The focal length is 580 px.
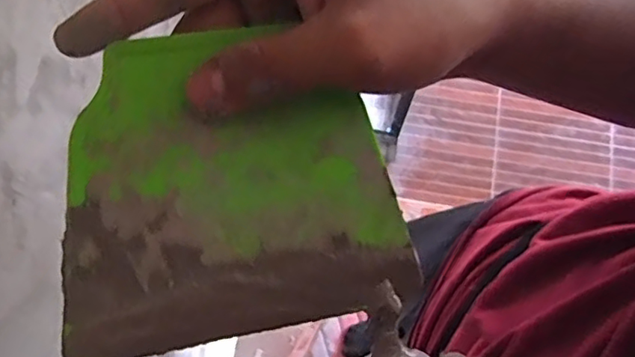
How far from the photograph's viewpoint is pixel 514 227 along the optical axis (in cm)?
48.2

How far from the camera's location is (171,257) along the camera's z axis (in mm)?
199

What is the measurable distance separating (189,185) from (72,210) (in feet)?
0.129

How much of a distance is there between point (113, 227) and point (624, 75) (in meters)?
0.270

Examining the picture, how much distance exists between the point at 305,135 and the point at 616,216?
0.980 feet

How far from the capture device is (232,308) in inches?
8.02

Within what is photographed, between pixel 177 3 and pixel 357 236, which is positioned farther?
pixel 357 236

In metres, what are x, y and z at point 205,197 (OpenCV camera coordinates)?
(-0.039, 0.007, 0.201)

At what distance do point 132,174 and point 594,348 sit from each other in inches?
10.16

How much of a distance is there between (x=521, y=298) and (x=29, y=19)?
1.144 feet

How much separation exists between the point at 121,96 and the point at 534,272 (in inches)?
12.12

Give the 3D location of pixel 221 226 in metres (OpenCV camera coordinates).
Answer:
(-0.034, 0.017, 0.203)

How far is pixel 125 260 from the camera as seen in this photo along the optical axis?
196 mm

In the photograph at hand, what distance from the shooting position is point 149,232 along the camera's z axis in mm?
196

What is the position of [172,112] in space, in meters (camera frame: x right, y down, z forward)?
(-0.050, -0.022, 0.198)

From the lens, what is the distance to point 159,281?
0.198 meters

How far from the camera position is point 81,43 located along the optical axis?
7.51 inches

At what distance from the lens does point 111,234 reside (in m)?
0.193

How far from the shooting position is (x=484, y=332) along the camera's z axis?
392mm

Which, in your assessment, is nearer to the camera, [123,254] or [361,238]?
[123,254]
